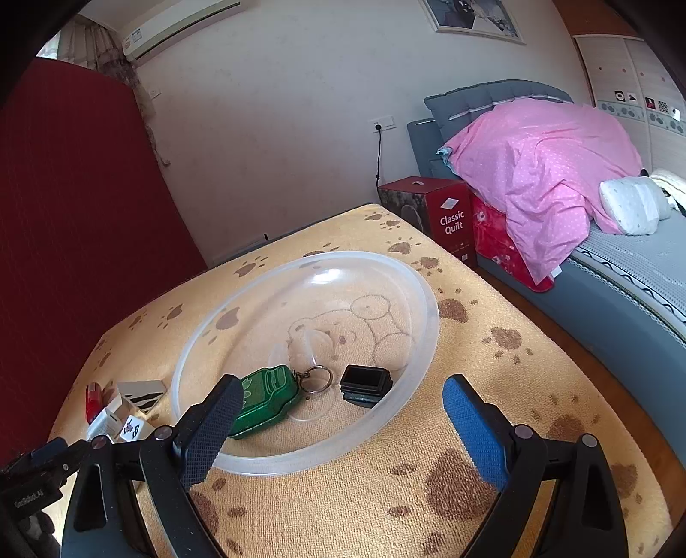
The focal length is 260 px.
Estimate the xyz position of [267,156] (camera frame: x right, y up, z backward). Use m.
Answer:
(-0.457, 0.868, -1.352)

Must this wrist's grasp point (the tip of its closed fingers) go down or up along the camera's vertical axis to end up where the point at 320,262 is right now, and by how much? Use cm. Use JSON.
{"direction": "up", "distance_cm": 7.9}

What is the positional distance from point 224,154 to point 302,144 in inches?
18.94

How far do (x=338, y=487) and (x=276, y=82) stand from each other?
177.8 cm

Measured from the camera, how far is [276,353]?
22.6cm

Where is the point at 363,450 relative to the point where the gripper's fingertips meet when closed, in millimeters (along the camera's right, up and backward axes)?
(10, -48, -6)

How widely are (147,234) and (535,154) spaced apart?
1649 mm

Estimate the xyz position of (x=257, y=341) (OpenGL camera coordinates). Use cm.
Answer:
(-8.7, -3.8, -25.0)

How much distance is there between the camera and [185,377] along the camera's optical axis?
0.195 meters

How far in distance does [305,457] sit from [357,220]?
0.392m

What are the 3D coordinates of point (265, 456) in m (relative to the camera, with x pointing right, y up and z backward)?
(-0.052, -0.100, -0.147)

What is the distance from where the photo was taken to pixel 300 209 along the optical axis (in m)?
1.548

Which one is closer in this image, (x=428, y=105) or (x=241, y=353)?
(x=241, y=353)

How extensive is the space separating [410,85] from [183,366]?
1888mm

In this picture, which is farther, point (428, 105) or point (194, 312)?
point (428, 105)

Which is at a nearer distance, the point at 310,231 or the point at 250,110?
the point at 310,231

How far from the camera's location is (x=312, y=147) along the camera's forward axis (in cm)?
137.6

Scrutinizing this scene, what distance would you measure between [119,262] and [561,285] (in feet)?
5.452

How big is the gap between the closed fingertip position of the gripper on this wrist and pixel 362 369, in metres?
0.028

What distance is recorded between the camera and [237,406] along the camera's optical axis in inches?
4.04

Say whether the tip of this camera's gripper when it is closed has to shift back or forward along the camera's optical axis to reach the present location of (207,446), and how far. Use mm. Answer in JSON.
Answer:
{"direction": "back", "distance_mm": 56}

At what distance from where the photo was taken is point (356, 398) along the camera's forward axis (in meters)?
0.154

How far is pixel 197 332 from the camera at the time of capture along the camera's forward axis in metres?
0.233

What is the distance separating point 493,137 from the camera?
937 mm

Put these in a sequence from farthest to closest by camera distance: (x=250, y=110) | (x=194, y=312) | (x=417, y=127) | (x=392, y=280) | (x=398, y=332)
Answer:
(x=417, y=127), (x=250, y=110), (x=194, y=312), (x=392, y=280), (x=398, y=332)

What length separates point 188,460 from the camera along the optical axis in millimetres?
60

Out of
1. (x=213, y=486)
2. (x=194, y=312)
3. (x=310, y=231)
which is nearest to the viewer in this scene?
(x=213, y=486)
